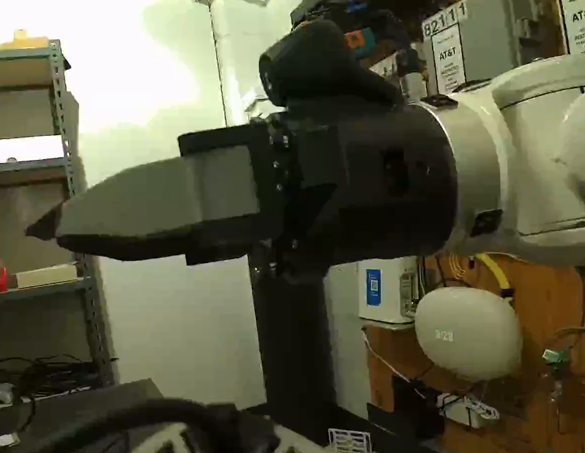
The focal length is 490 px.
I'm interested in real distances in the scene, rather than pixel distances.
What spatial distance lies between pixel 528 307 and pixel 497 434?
1.195 feet

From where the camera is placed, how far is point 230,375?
6.412 ft

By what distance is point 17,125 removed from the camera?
5.291 feet

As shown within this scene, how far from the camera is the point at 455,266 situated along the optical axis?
1252 millimetres

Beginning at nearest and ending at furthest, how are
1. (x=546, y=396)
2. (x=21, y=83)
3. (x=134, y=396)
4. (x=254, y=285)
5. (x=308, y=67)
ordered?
(x=308, y=67) → (x=134, y=396) → (x=546, y=396) → (x=21, y=83) → (x=254, y=285)

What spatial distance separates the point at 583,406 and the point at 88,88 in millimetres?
1814

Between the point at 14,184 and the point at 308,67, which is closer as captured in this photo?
the point at 308,67

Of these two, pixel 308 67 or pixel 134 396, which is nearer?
pixel 308 67

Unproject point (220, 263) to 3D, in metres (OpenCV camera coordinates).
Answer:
(-0.285, 0.142, 1.970)

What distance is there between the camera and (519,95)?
23.2 centimetres

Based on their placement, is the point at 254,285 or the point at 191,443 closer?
the point at 191,443

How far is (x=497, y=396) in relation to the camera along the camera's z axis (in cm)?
116.8

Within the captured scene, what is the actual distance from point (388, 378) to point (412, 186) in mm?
1487

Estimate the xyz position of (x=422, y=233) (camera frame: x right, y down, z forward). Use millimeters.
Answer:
(56, 2, 212)

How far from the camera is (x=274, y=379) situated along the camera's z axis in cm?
186.9

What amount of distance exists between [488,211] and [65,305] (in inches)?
67.78

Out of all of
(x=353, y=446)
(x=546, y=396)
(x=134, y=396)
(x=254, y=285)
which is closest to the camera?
(x=134, y=396)

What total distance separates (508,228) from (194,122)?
1.846 meters

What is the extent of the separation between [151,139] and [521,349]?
1.459 m

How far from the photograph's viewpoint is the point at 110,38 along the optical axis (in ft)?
5.981

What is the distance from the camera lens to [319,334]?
1.885 meters

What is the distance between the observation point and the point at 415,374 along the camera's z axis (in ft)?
4.788

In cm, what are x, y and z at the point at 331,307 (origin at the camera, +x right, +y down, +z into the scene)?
(16.2, 30.8, 188.3)
